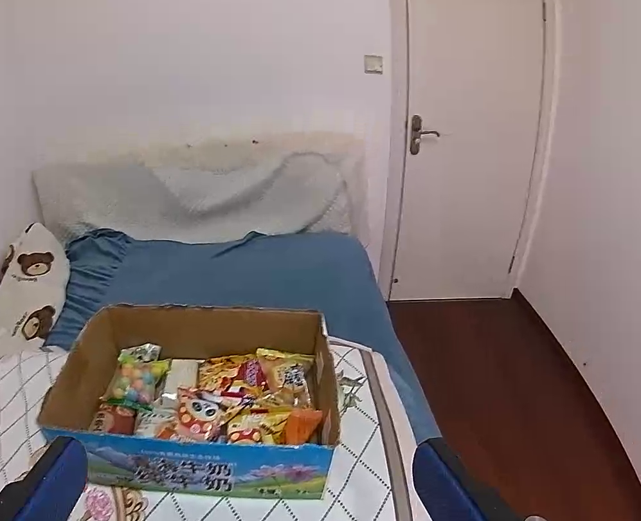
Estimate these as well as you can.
the depth at the spot at pixel column 261, row 340? I need it in cm. Return JSON.
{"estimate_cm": 56}
Depth comparison between the spot at pixel column 478, row 350 and the bed seen at column 251, row 275: which is farther? Return JSON.
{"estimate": "spot at pixel column 478, row 350"}
Locate any snack packets and estimate the distance from the camera (cm). Return JSON.
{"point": [210, 404], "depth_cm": 42}
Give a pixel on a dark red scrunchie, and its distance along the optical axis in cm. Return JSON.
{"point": null, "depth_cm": null}
Give a pixel on the cardboard box, and its distance along the optical axis in cm. Return JSON.
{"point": [187, 471], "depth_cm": 35}
